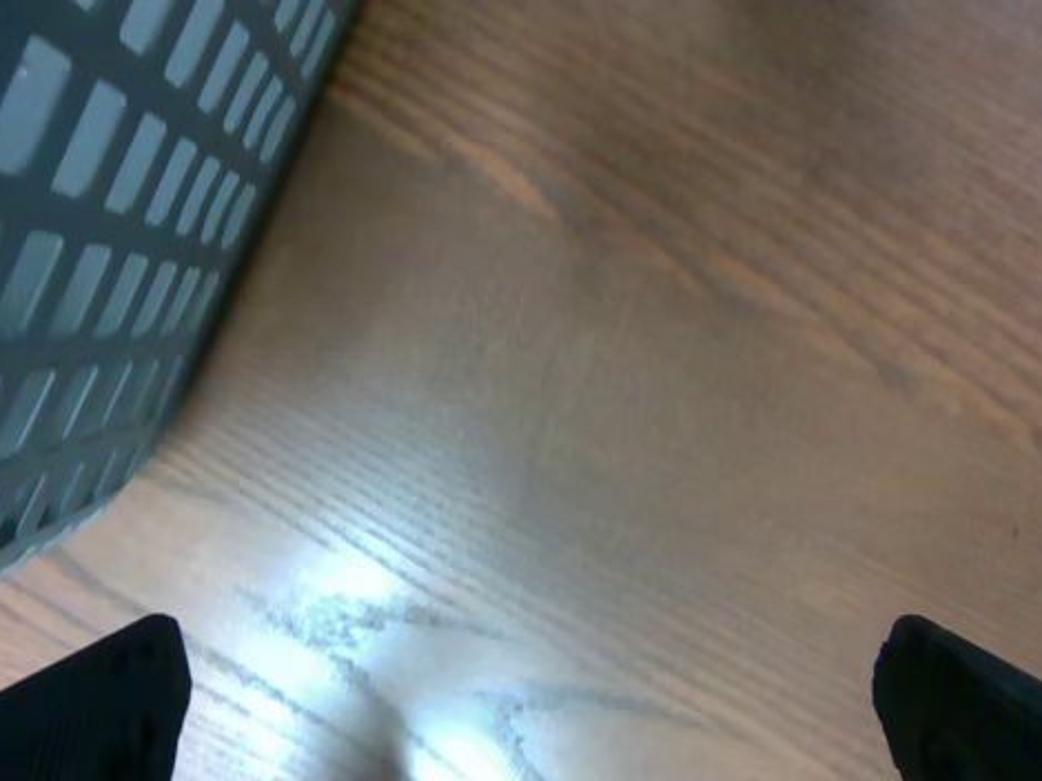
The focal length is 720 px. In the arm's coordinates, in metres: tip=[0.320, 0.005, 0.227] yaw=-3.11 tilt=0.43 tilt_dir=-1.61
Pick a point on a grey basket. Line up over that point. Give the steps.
Grey basket: pixel (58, 136)
Going straight down, the gripper lands at: (507, 459)
Error right in the image ~ -0.097 m
Error up in the image ~ 0.088 m
Image right, in the arm's axes = (cos(yaw), sin(yaw)) = (cos(-3.11), sin(-3.11)) = (-1.000, -0.032)
Image up, in the arm's axes = (-sin(yaw), cos(yaw)) = (0.032, -1.000)
Move = error right * image right + error up * image up = -0.097 * (-1.000, -0.032) + 0.088 * (0.032, -1.000) = (0.100, -0.085) m
New position = tip + move = (0.320, 0.005) + (0.100, -0.085) = (0.420, -0.080) m
Distance to move = sqrt(0.100**2 + (-0.085)**2) = 0.131 m
Lined up to begin with (within 0.02 m)? 0.131 >= 0.02, so no
